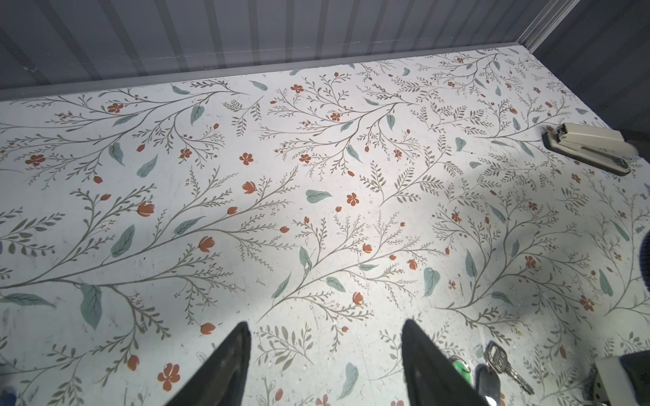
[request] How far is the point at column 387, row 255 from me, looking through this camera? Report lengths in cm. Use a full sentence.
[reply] The point at column 387, row 255 lies at roughly 26.5 centimeters from the camera.
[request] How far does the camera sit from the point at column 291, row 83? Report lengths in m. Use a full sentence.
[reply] In this image, the depth of the point at column 291, row 83 is roughly 0.361 meters.
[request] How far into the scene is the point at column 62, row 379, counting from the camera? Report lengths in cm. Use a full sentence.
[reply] The camera sees the point at column 62, row 379 at a depth of 17.5 centimeters.
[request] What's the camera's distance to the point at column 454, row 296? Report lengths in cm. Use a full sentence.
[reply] The estimated depth of the point at column 454, row 296 from the camera is 25.8 centimeters.
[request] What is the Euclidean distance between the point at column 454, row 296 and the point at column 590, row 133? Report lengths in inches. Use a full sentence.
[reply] The segment joining the point at column 454, row 296 and the point at column 590, row 133 has a length of 14.9 inches.
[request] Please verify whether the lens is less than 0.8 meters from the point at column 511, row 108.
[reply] yes
